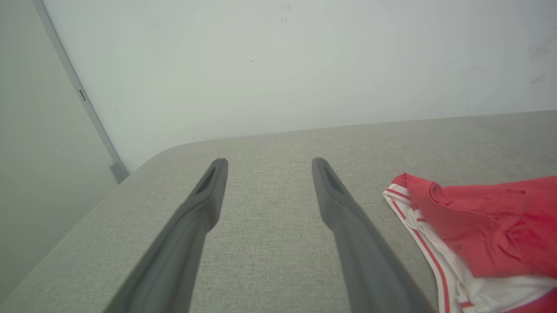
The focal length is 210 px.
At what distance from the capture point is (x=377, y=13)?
545 mm

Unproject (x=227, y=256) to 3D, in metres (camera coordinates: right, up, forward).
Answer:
(-0.057, -0.113, 0.244)

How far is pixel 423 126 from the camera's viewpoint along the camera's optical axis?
0.448 meters

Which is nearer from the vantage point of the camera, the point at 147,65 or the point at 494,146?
the point at 494,146

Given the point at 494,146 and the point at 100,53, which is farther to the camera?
the point at 100,53

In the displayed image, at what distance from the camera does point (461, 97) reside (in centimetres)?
63.8

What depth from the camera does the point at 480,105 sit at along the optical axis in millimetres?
644

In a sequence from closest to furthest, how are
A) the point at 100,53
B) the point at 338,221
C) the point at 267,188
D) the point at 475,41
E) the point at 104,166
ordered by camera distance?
1. the point at 338,221
2. the point at 267,188
3. the point at 475,41
4. the point at 100,53
5. the point at 104,166

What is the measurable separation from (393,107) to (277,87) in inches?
14.79

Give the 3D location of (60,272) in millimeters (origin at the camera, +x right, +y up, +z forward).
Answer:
(-284, -152, 263)

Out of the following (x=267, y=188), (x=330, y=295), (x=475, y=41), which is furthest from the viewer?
(x=475, y=41)

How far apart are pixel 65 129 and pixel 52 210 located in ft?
0.847

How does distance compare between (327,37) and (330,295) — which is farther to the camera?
(327,37)

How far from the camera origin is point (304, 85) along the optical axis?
0.657 meters

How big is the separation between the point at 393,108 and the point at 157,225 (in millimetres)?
704

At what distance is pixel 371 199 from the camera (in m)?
0.280

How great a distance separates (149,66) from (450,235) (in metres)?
0.834

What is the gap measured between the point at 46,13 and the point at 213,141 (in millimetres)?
688

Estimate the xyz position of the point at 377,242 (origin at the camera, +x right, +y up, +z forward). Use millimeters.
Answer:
(29, -25, 63)

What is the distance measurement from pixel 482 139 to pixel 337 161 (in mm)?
261

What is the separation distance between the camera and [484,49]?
56.5cm

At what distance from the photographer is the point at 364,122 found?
0.706m

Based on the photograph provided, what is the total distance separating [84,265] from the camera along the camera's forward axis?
0.265 metres
